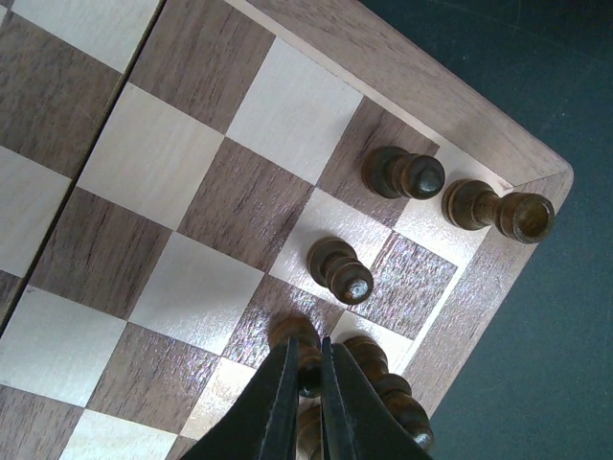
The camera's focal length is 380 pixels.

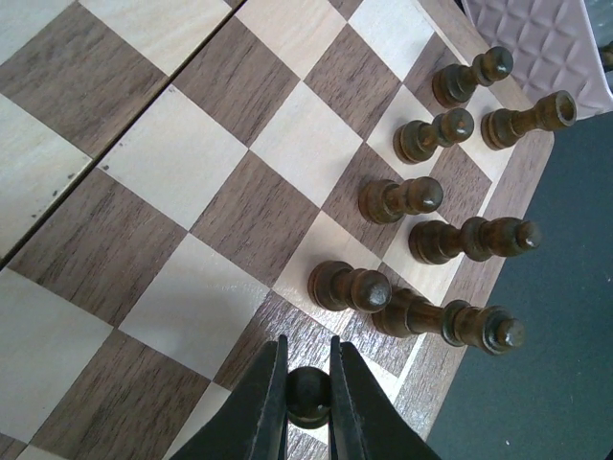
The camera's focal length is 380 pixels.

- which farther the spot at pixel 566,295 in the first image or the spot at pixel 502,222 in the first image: spot at pixel 566,295 in the first image
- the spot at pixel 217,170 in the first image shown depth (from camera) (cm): 10.6
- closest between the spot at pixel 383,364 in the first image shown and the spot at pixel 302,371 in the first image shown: spot at pixel 302,371 in the first image shown
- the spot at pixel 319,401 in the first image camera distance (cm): 12.9
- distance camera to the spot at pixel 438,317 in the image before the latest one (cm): 13.4
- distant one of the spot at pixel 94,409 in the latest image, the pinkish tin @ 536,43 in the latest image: pinkish tin @ 536,43 in the latest image
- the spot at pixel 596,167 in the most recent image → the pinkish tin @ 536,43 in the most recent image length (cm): 11.6
